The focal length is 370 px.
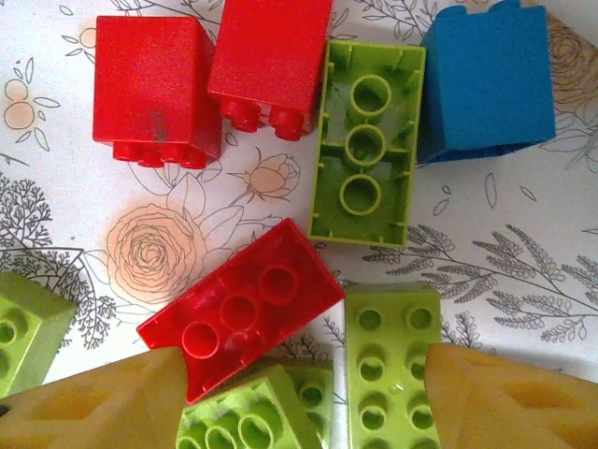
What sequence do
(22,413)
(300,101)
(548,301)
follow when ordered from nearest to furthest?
(22,413) < (300,101) < (548,301)

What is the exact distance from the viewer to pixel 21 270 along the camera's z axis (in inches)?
5.76

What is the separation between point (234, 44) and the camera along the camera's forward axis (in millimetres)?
107

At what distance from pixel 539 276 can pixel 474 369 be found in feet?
0.269

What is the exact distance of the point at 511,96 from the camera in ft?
0.340

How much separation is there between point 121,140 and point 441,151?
97 millimetres

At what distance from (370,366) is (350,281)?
32 millimetres

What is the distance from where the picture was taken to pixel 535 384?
7.1 cm

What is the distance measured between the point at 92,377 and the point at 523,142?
4.89 inches

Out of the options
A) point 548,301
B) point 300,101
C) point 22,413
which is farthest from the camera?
point 548,301

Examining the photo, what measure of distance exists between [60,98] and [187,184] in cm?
6.2

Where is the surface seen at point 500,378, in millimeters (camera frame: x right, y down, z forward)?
(39, 30, 71)

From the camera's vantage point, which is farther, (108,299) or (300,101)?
(108,299)

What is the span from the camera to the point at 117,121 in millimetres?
111

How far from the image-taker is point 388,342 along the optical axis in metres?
0.117

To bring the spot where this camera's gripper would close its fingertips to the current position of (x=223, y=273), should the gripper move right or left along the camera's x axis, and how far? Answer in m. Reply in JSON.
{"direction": "left", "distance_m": 0.027}

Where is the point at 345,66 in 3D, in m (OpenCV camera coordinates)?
(0.015, -0.054, 0.124)

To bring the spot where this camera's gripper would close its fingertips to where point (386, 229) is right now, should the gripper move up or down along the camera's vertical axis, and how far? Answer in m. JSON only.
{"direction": "up", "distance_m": 0.034}

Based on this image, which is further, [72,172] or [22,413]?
[72,172]

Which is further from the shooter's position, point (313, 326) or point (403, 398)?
point (313, 326)

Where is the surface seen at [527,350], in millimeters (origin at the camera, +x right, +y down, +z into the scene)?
(85, 47, 136)

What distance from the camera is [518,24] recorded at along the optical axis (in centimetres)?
10.3

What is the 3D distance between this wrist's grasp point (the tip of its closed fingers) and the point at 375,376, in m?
0.037

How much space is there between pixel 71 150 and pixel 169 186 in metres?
0.043

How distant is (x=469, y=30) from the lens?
0.342 feet

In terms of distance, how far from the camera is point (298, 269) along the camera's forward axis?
118mm

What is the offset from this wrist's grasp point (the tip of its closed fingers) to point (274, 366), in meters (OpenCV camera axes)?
(-0.010, 0.009, 0.021)
